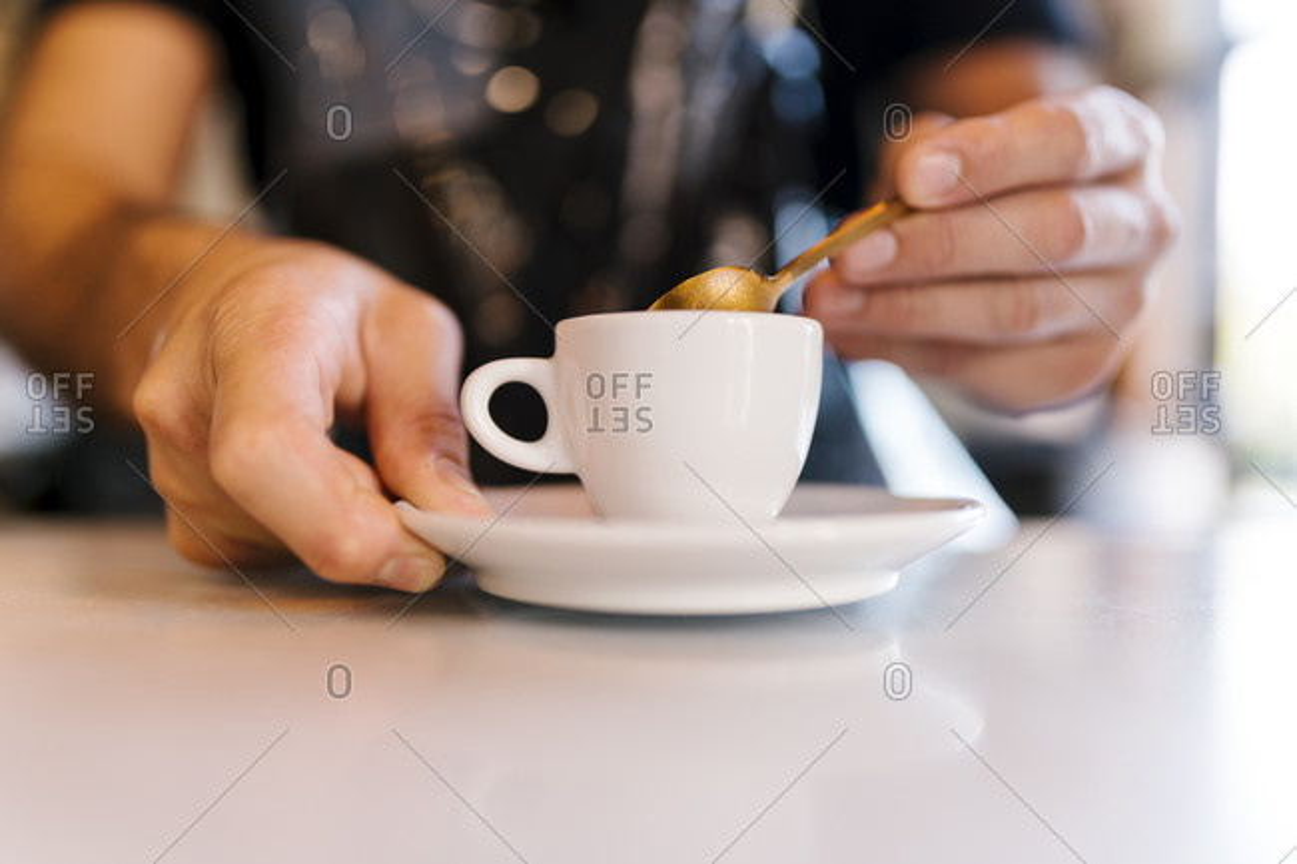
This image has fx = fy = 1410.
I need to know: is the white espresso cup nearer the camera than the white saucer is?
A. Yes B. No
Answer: B.
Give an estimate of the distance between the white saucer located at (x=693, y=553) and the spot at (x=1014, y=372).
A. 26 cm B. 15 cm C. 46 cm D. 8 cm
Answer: A.
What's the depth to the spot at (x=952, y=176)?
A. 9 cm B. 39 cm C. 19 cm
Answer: B.
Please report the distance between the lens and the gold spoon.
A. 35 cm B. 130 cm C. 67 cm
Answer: A.
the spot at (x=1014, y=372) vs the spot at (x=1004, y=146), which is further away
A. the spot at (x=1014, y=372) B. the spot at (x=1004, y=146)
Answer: A.
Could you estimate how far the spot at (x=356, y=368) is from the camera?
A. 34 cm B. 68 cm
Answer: A.
